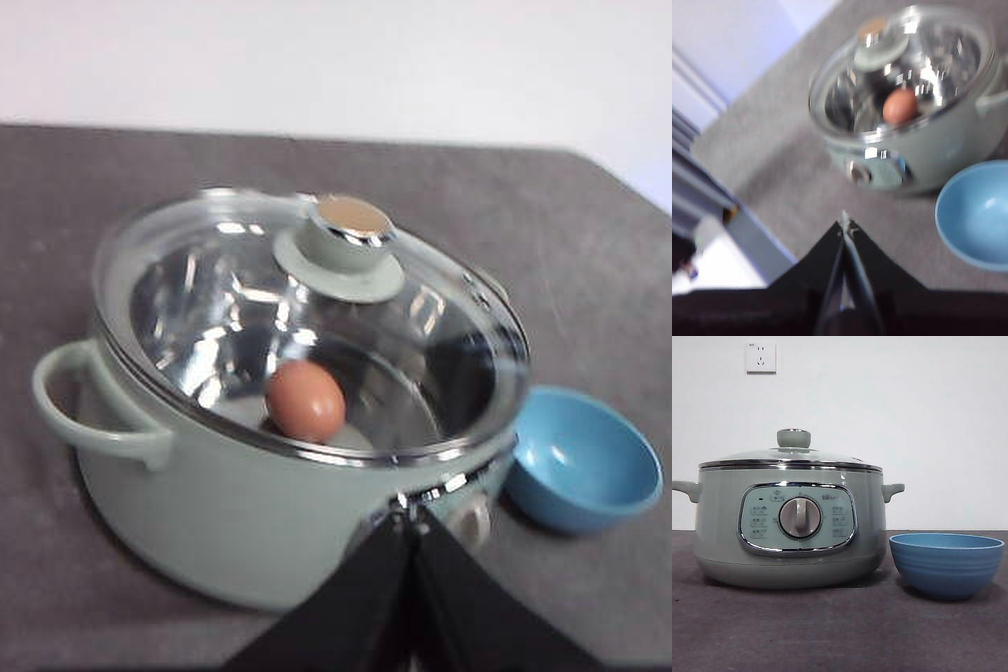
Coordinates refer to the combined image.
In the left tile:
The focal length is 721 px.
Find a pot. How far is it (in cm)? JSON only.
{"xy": [257, 480], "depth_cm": 31.4}
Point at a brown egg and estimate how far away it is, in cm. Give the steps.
Pixel: (304, 400)
Opposite edges: (266, 401), (346, 401)
Size in pixels = 346 - 266 = 80 px
True size ≈ 4.6 cm
Distance = focal length * true size / size in pixels = 721 * 4.6 / 80 = 41.5 cm
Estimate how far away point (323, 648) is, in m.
0.082
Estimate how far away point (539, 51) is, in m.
1.029
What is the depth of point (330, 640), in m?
0.084
